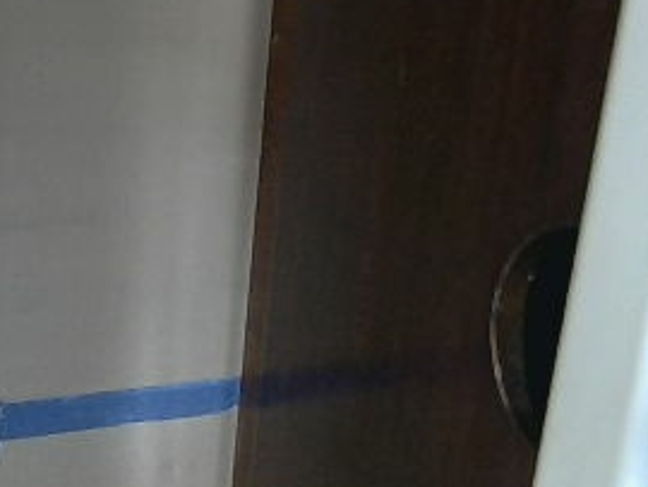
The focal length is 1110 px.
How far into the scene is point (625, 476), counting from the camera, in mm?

Roughly 127 millimeters.

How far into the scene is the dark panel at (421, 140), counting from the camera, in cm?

Looks like 21.1 centimeters.

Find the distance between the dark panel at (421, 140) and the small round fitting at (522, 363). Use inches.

Roughly 1.8 inches in a straight line.

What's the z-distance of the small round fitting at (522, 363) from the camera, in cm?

19.0 centimeters from the camera.

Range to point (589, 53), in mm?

About 172 millimeters.

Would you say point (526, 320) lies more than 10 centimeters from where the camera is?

Yes.

